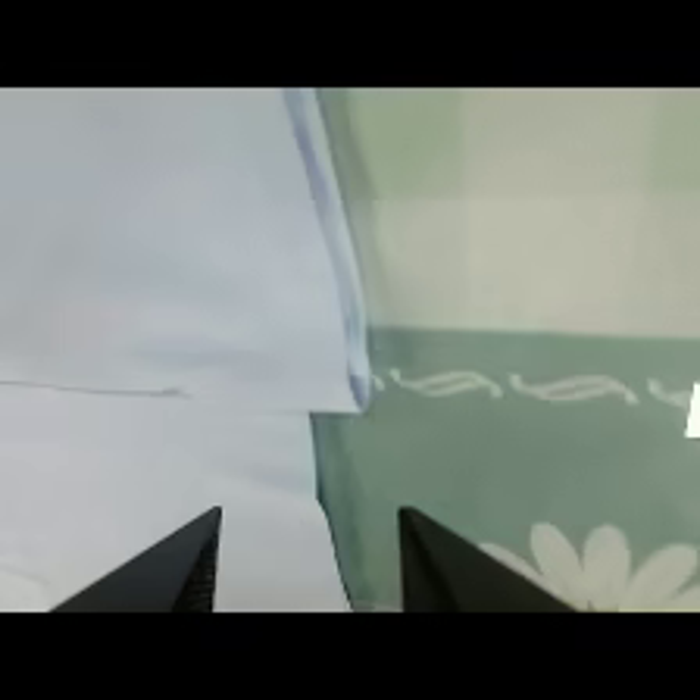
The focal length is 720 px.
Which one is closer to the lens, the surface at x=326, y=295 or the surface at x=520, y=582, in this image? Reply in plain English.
It looks like the surface at x=520, y=582 is nearer.
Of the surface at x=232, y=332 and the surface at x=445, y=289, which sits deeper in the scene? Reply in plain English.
the surface at x=232, y=332
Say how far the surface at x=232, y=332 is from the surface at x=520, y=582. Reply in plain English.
Looks like 13.1 centimetres.
